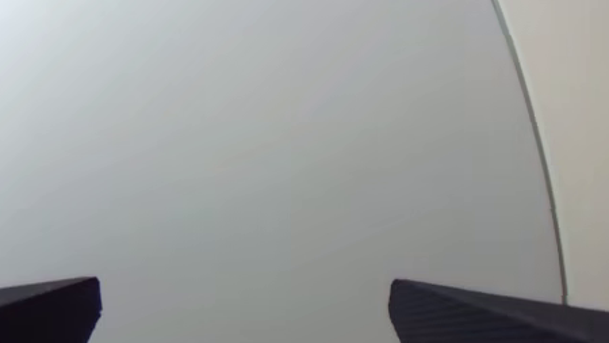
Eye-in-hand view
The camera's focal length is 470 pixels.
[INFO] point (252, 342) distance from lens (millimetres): 611
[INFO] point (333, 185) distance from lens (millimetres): 697
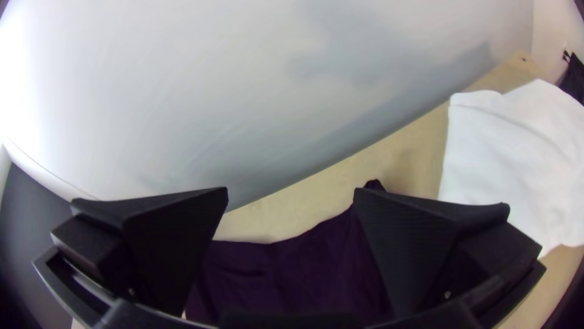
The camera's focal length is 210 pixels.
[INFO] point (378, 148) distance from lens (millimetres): 299
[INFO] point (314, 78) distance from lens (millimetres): 351
